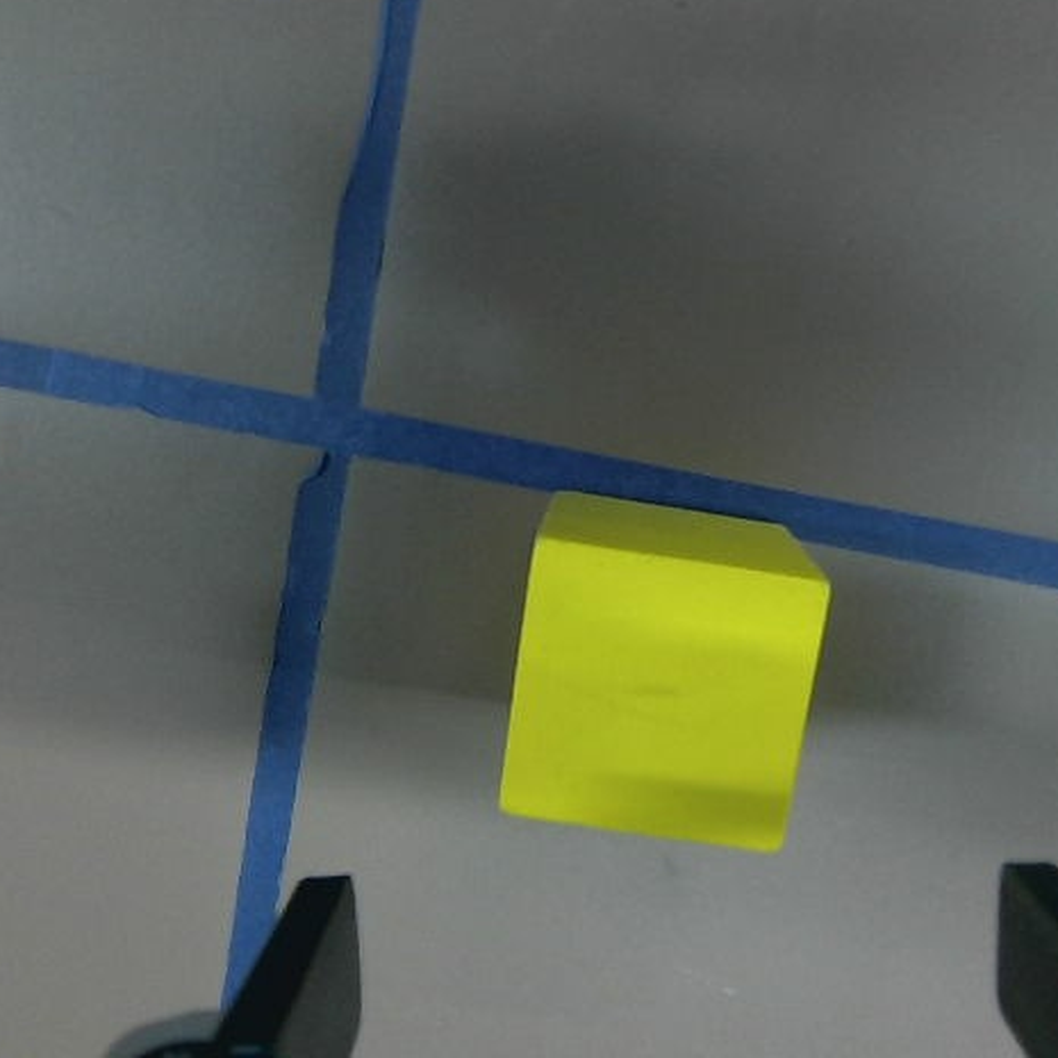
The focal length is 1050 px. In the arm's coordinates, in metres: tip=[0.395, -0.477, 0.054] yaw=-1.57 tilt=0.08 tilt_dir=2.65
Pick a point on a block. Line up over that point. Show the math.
Block: pixel (665, 670)
Where the gripper would land: (667, 861)
Gap right in the picture ≈ -0.001 m
Gap up in the picture ≈ 0.033 m
Picture right, in the arm's axes = (cos(yaw), sin(yaw)) = (cos(-1.57), sin(-1.57)) = (0.001, -1.000)
Picture up, in the arm's axes = (-sin(yaw), cos(yaw)) = (1.000, 0.001)
Move = gap right × picture right + gap up × picture up = -0.001 × (0.001, -1.000) + 0.033 × (1.000, 0.001) = (0.033, 0.001) m
New position = tip + move = (0.395, -0.477) + (0.033, 0.001) = (0.428, -0.476) m
Length of the move = √(0.033² + 0.001²) = 0.033 m
Lined up before moving (within 0.02 m)? 0.033 ≥ 0.02, so no
